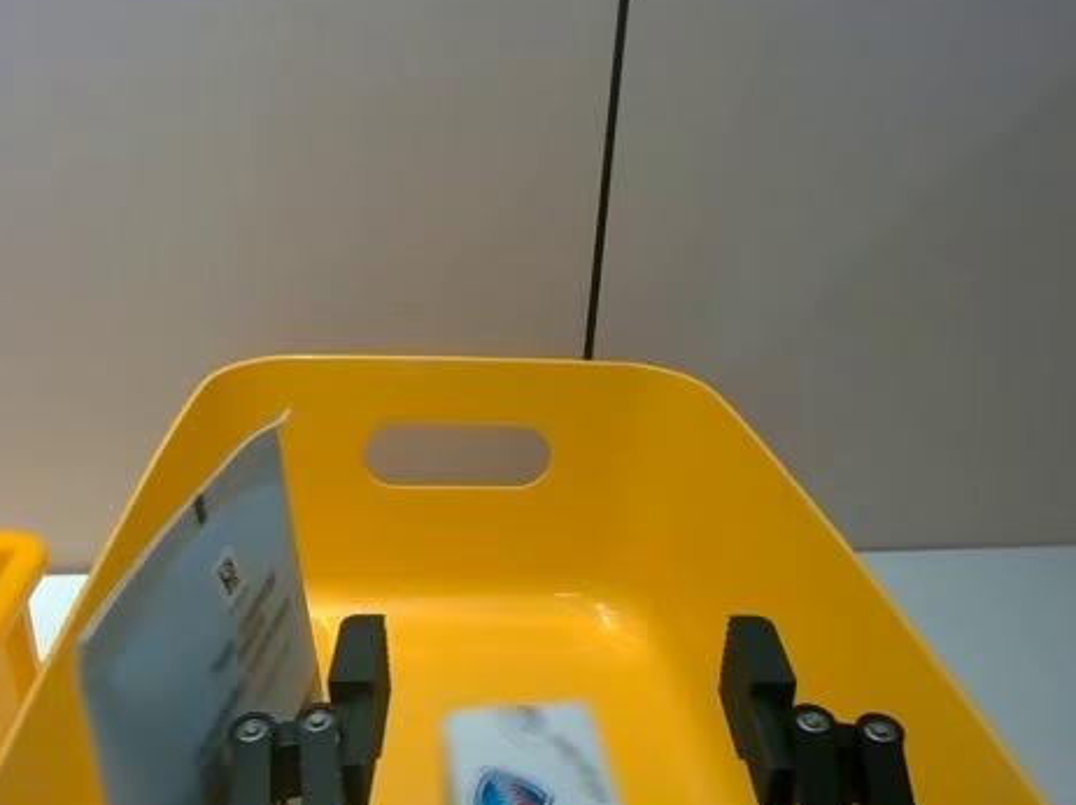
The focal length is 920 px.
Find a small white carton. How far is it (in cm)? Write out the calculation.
Position in the image: (522, 782)
Edges: (450, 776), (608, 768)
Size in the image = √((608 - 450)² + (776 - 768)²) = 158 px
Real size ≈ 5.4 cm
Depth = focal length · real size / size in the image = 920 · 5.4 / 158 = 31.4 cm
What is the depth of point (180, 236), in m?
0.37
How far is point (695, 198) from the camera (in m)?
0.39
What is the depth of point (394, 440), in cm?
41.8
